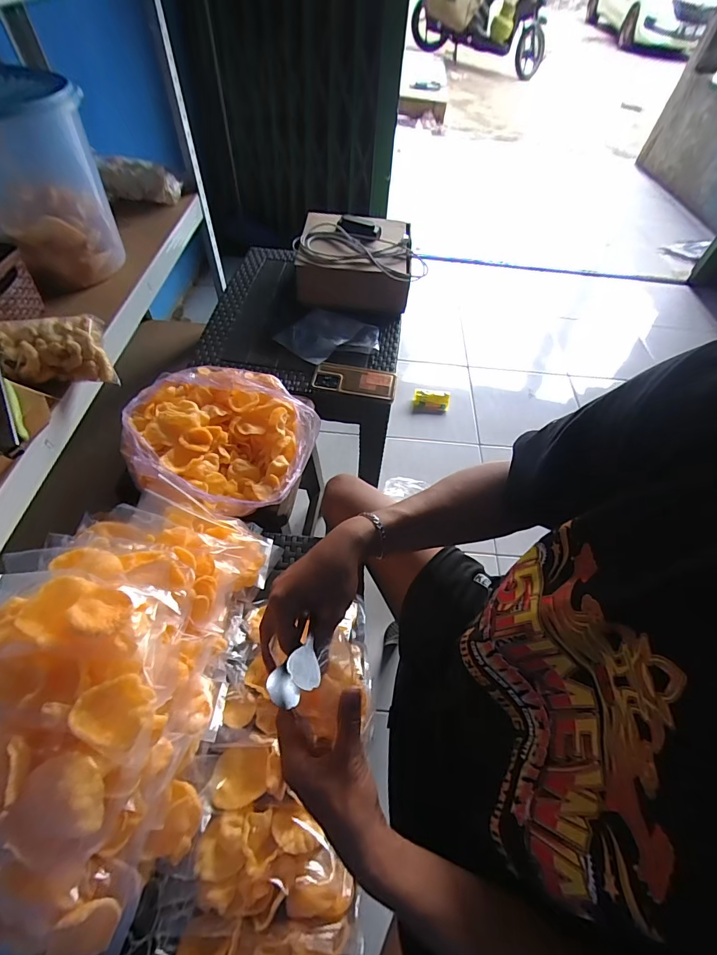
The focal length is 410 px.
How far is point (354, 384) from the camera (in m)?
0.840
